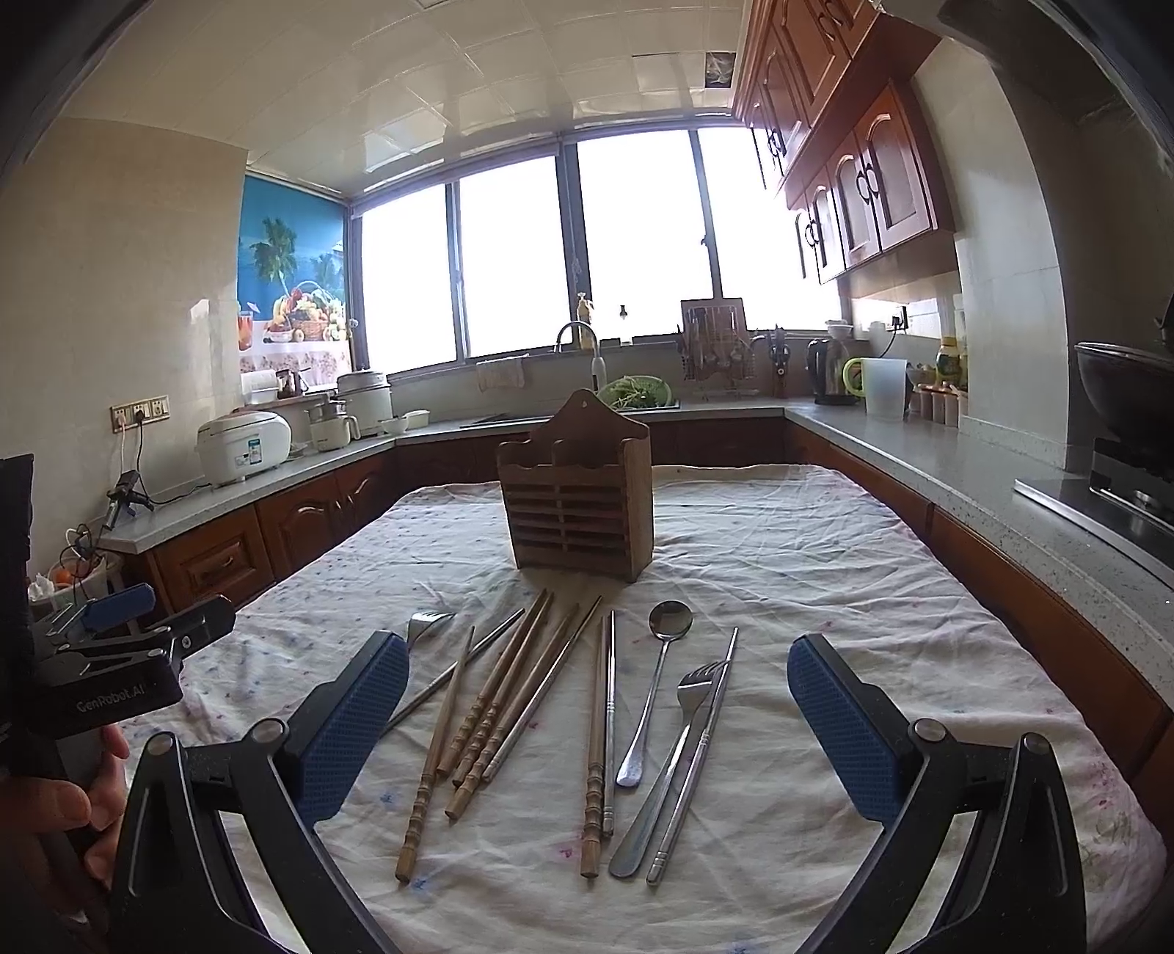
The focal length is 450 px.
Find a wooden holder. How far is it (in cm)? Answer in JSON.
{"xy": [577, 485], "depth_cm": 43.5}
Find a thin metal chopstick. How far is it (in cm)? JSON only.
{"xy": [666, 846], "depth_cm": 16.1}
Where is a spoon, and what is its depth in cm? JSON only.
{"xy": [670, 617], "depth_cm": 34.4}
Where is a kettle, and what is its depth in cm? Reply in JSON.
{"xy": [825, 352], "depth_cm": 132.0}
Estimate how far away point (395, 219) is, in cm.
207.9
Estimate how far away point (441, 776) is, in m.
0.214
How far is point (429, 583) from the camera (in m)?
0.472
